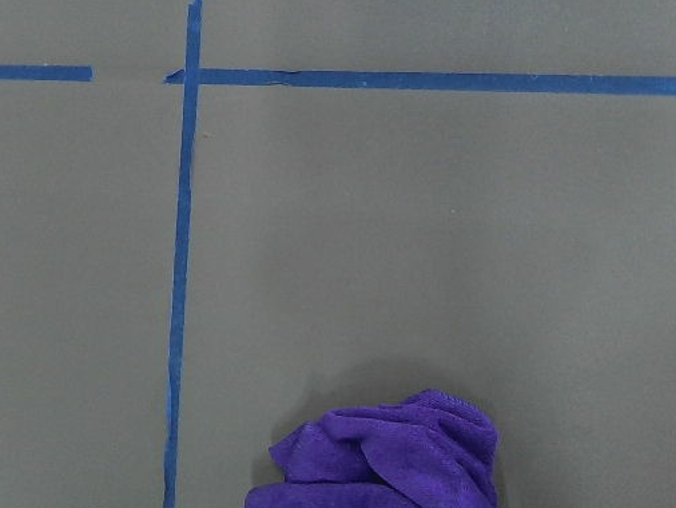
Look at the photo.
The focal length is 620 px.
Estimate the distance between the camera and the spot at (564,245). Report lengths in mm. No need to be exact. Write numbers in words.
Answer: Three hundred fifty-five millimetres.
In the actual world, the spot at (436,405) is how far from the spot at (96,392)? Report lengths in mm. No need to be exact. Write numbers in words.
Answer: Two hundred thirty millimetres.
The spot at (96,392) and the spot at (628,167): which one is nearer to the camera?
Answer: The spot at (628,167).
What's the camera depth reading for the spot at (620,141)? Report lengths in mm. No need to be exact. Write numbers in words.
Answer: Three hundred forty-four millimetres.
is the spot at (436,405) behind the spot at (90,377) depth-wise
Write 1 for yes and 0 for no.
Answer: 0
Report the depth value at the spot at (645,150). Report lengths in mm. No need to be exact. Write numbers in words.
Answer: Three hundred forty-two millimetres.
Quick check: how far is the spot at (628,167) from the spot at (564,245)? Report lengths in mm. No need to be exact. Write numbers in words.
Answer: Fifty-four millimetres.
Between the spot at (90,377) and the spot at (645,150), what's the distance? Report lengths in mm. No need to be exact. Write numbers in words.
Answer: Three hundred seventy-six millimetres.
